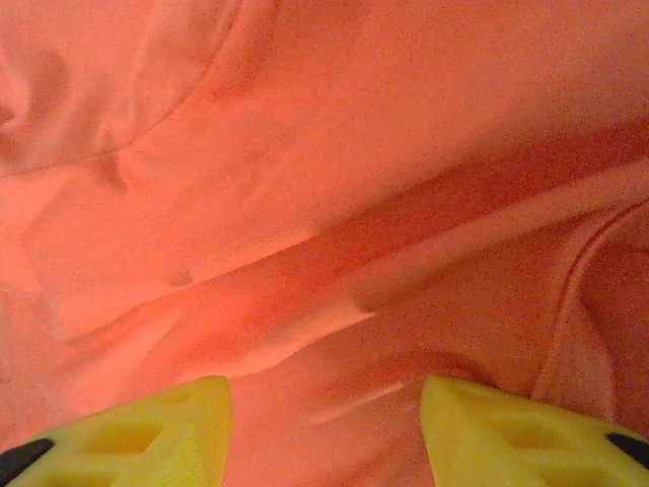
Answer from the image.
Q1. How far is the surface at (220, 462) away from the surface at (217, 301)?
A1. roughly 4.4 centimetres

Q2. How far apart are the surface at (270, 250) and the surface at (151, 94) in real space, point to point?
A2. roughly 5.3 centimetres

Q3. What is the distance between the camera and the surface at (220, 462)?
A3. roughly 8.5 centimetres

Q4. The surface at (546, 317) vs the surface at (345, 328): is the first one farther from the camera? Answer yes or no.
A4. no

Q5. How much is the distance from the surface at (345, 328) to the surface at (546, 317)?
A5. roughly 4.5 centimetres

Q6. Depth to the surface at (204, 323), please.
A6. roughly 12.0 centimetres

